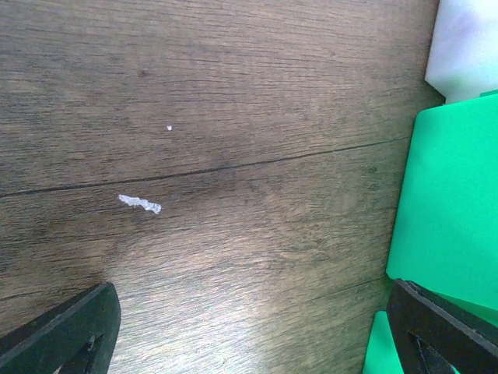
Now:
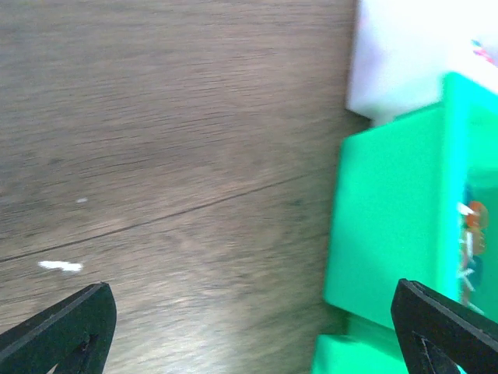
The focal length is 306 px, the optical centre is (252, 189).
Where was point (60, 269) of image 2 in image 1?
[139, 207]
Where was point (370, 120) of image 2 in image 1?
[443, 96]
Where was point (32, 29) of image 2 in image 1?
out of view
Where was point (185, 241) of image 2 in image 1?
[270, 194]
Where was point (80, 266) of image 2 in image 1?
[161, 207]
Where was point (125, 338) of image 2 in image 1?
[200, 297]
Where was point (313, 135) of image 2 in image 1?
[392, 101]
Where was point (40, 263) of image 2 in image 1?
[118, 197]
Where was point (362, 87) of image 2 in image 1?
[447, 58]
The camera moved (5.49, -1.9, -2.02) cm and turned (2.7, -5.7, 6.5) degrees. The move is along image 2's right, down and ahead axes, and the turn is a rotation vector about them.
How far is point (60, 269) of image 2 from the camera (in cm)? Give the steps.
Match in image 1: (139, 207)
Lens distortion: small
Without the rotation = (139, 207) rotated by (-2.7, 5.7, -6.5) degrees = (175, 231)
Parallax in x = 175 - 60 = 115 px
Pixels from centre = 175 - 252 = -77 px
Depth = (focal length * move right - pixels from centre * move ahead) / parallax = (306 * 5.49 - (-77) * (-2.02)) / 115 = (1679.94 - 155.54) / 115 = 1524.4 / 115 = 13.3 cm
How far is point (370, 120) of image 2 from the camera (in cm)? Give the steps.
Match in image 1: (443, 96)
Lens distortion: small
Without the rotation = (443, 96) rotated by (-2.7, 5.7, -6.5) degrees = (473, 82)
Parallax in x = 473 - 370 = 103 px
Pixels from centre = 473 - 252 = 221 px
Depth = (focal length * move right - pixels from centre * move ahead) / parallax = (306 * 5.49 - 221 * (-2.02)) / 103 = (1679.94 - (-446.42)) / 103 = 2126.36 / 103 = 20.6 cm
